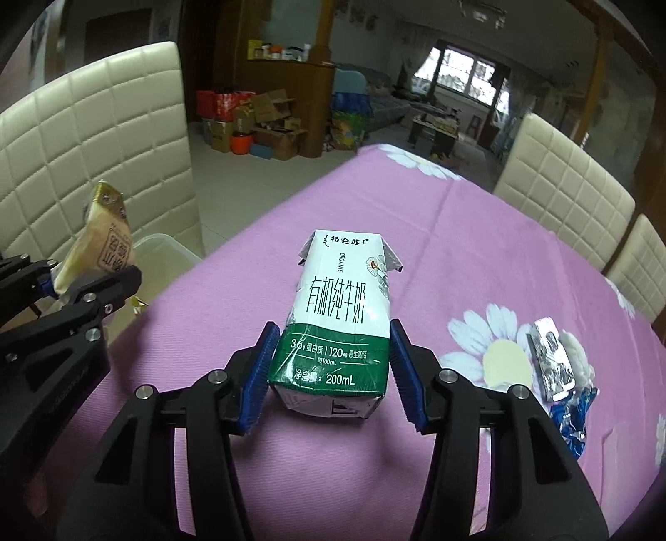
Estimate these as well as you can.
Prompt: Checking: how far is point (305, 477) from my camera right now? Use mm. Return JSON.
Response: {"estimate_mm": 99}

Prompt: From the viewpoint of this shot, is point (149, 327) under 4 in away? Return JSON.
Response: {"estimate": false}

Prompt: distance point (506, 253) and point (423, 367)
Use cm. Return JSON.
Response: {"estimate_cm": 27.0}

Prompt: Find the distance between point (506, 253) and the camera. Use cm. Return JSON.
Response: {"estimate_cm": 27.0}

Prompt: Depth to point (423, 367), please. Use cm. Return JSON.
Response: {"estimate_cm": 8.2}

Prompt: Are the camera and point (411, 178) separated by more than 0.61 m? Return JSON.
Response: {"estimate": false}

